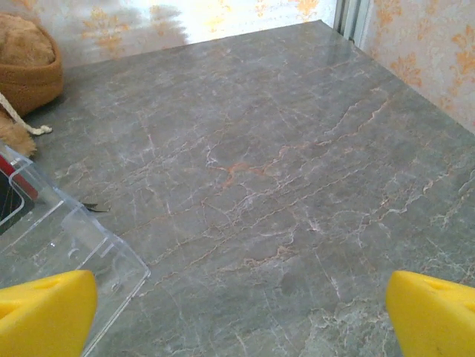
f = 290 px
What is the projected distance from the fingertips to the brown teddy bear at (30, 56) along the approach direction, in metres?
0.236 m.
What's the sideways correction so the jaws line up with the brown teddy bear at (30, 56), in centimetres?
Left by 20.6 cm.
